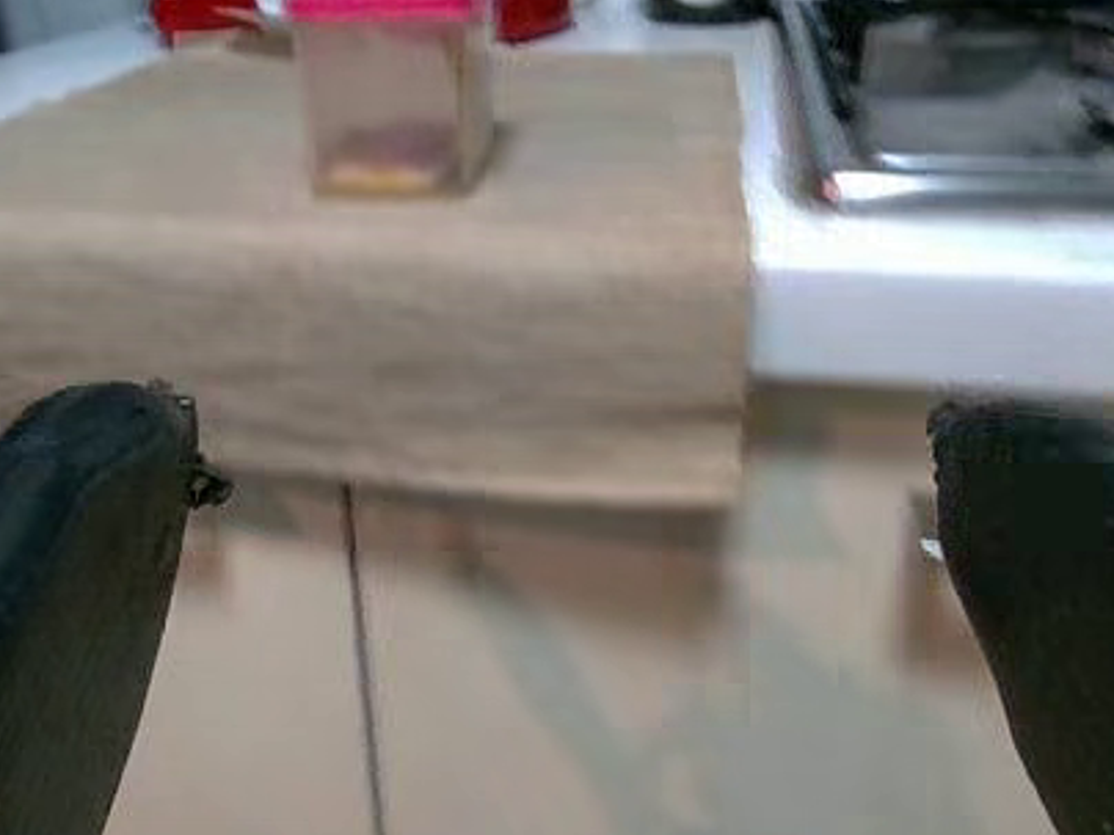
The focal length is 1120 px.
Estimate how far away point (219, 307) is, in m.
0.351
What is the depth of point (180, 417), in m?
0.097
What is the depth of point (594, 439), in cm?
33.7
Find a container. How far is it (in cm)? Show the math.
Position in the image: (390, 39)
Edge pixels: (301, 81), (489, 81)
Span in the image = 489 - 301 = 188 px
Physical span ~ 6.2 cm
Depth = focal length * physical span / span in the image = 1120 * 6.2 / 188 = 36.9 cm
